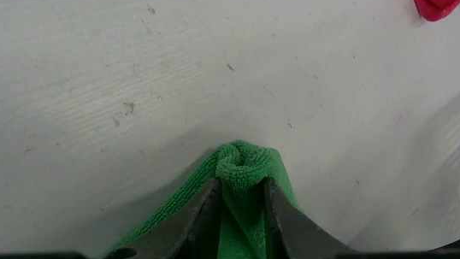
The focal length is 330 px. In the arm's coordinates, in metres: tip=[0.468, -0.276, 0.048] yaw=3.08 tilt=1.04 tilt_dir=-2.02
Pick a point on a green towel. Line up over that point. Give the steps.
Green towel: at (240, 163)
Going straight down, the gripper lands at: (238, 181)
Error right in the picture ≈ 0.010 m
Error up in the picture ≈ 0.008 m
Picture right, in the arm's axes = (cos(yaw), sin(yaw)) = (cos(3.08), sin(3.08)) = (-0.998, 0.062)
Picture up, in the arm's axes = (-sin(yaw), cos(yaw)) = (-0.062, -0.998)
Move = error right × picture right + error up × picture up = 0.010 × (-0.998, 0.062) + 0.008 × (-0.062, -0.998) = (-0.010, -0.007) m
New position = tip + move = (0.468, -0.276) + (-0.010, -0.007) = (0.458, -0.283) m
Length of the move = √((-0.010)² + (-0.007)²) = 0.012 m
Lined up before moving (within 0.02 m)? 0.012 < 0.02, so yes
